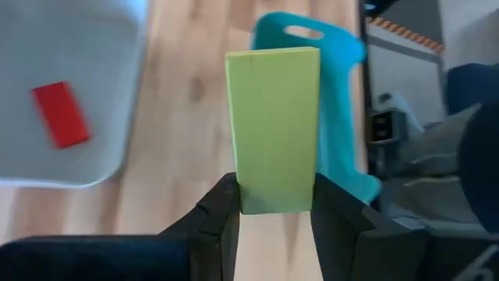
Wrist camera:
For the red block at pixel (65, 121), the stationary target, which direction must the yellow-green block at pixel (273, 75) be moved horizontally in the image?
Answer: Left
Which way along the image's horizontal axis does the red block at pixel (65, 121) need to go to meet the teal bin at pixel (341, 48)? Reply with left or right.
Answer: Right
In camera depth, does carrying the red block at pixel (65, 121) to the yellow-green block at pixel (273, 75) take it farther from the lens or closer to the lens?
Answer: Closer
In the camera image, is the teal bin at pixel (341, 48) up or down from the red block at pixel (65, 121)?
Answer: Up
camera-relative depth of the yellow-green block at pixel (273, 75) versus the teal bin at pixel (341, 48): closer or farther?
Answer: Closer
